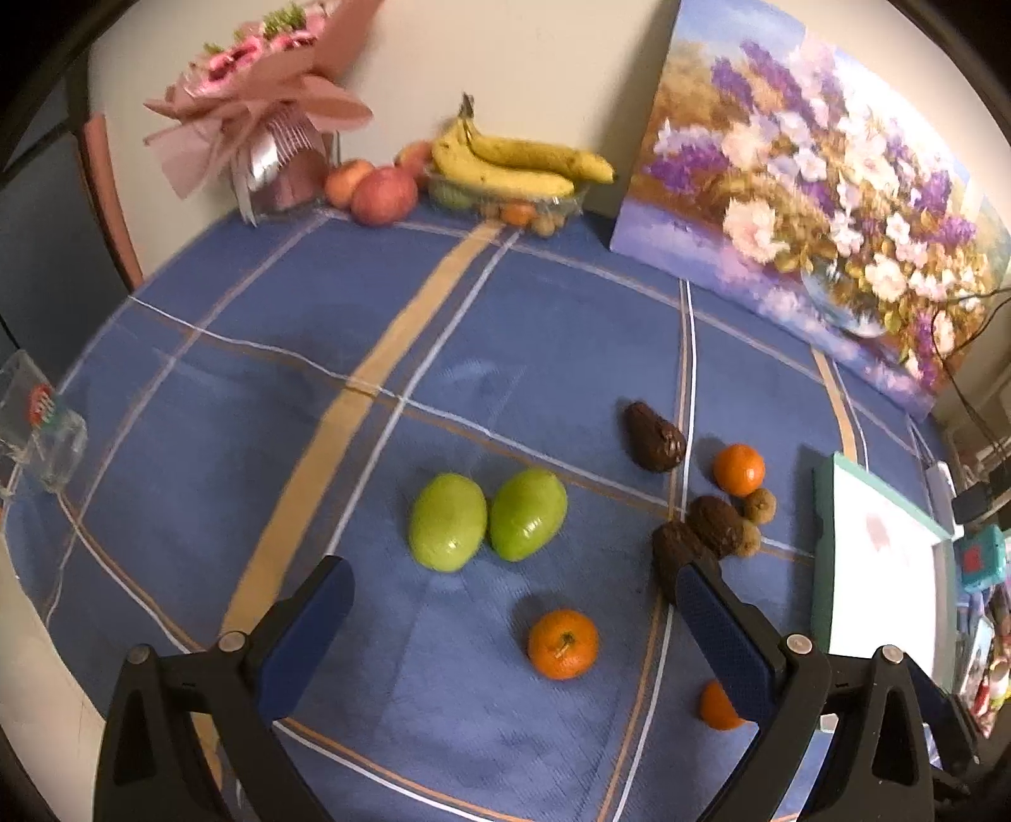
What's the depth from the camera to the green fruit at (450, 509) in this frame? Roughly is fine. 7 inches
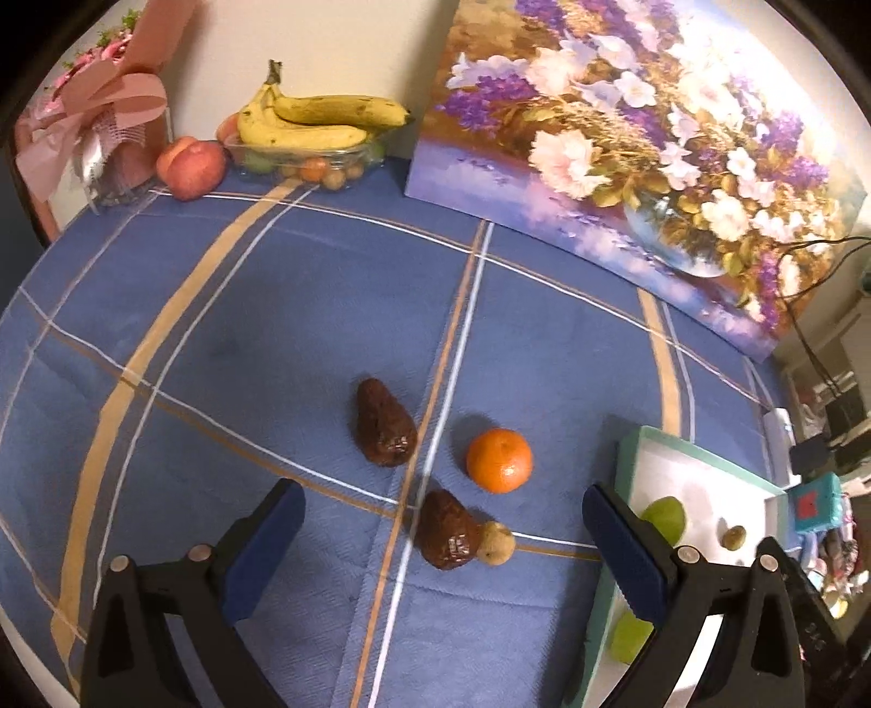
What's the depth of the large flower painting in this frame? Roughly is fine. 9 inches
